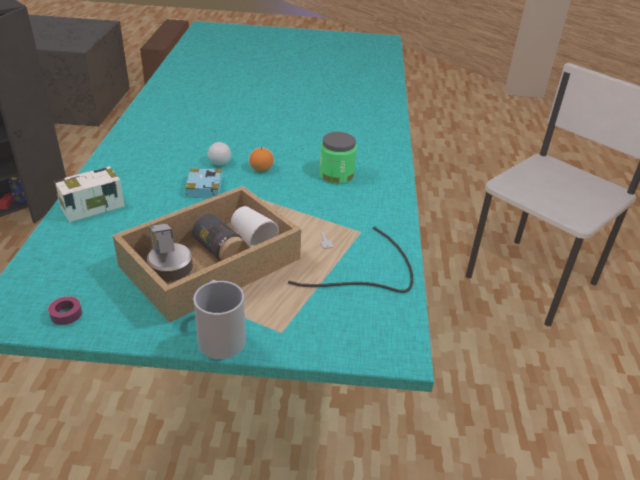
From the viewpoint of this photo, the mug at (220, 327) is ninety-nine centimetres away.
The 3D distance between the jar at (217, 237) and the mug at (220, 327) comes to twenty-six centimetres.
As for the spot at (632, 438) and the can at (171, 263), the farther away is the spot at (632, 438).
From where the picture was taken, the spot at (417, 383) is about one hundred two centimetres away.
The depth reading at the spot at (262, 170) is one hundred fifty-one centimetres.
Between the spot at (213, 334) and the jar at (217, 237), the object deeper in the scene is the jar at (217, 237).
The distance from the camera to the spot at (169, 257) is one hundred eighteen centimetres.
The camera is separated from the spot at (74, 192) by one hundred twenty-nine centimetres.
